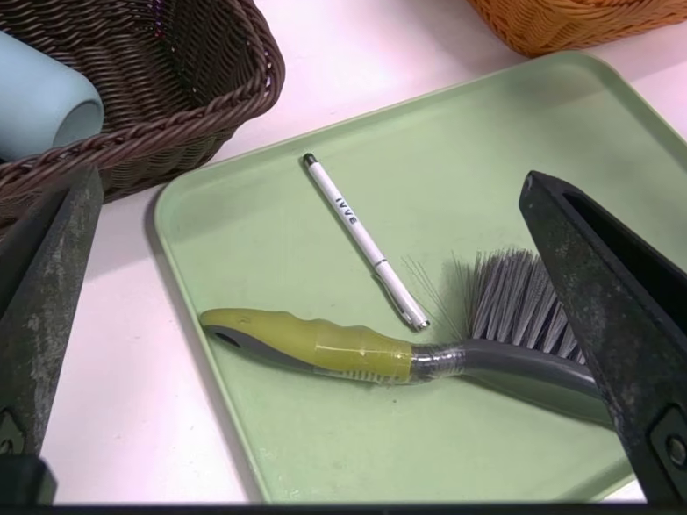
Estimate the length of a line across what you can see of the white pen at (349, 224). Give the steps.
True size ~ 13.6 cm
Edges: (303, 157), (422, 328)
Size in pixels = sqrt((422 - 303)**2 + (328 - 157)**2) = 208 px
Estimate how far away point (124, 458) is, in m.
0.293
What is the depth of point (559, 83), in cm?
45.3
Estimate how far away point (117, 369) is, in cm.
31.7
